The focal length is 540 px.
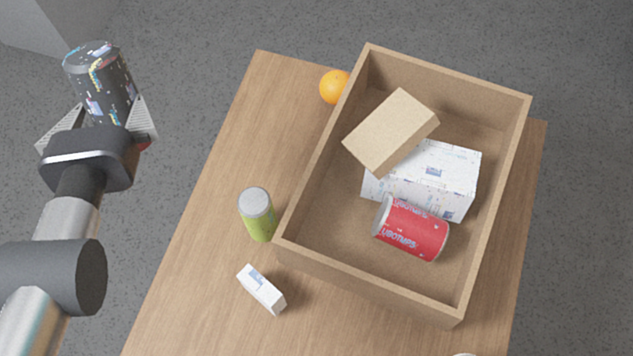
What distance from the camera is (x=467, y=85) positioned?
0.938 m

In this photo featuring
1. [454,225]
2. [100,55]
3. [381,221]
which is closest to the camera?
[100,55]

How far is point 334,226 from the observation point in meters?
0.953

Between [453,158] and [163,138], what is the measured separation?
115.1 cm

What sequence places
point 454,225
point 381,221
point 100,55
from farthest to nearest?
point 454,225, point 381,221, point 100,55

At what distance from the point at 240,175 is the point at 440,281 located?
40.2 centimetres

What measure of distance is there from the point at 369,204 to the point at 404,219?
11.8cm

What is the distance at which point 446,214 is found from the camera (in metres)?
0.917

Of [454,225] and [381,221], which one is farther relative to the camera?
[454,225]

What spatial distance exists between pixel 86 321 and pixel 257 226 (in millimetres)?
939

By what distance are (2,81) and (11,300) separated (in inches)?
69.06

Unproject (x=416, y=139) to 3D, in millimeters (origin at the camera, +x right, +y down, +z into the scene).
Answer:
(156, -60, 849)

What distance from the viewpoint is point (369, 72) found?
1.027 m

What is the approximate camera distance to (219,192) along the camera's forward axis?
99.0 cm

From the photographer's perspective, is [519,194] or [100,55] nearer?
[100,55]

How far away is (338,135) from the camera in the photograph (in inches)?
38.27

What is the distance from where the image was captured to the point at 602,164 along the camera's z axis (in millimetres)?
1688

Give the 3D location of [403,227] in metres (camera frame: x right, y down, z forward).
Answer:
(0.137, 0.078, 0.858)

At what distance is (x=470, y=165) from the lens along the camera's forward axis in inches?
34.68

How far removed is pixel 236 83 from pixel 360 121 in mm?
919

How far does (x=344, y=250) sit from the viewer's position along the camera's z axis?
93.5cm

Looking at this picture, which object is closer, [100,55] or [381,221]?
[100,55]

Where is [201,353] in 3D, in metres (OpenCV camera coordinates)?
(-0.184, 0.281, 0.877)
